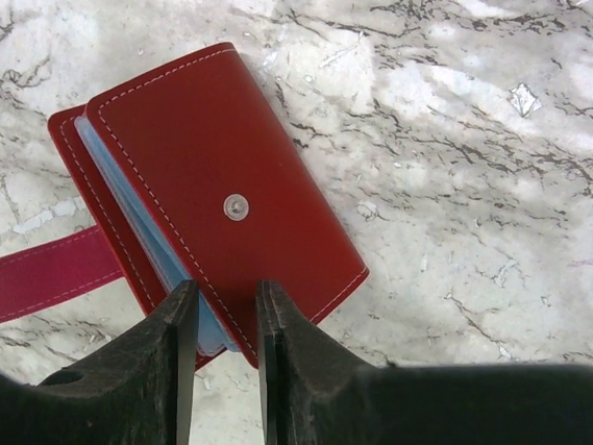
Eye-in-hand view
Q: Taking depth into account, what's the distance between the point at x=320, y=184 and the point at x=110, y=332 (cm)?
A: Around 12.9 centimeters.
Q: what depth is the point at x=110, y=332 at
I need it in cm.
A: 22.0 centimeters, roughly.
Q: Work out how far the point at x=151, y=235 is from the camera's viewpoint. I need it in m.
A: Maybe 0.148 meters.
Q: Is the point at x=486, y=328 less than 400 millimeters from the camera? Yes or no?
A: Yes
